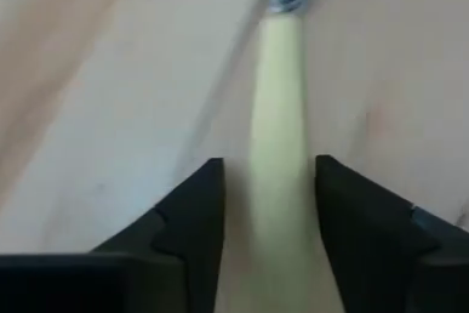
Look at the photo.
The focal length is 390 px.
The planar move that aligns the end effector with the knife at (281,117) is 2 millimeters right and 20 millimeters up.
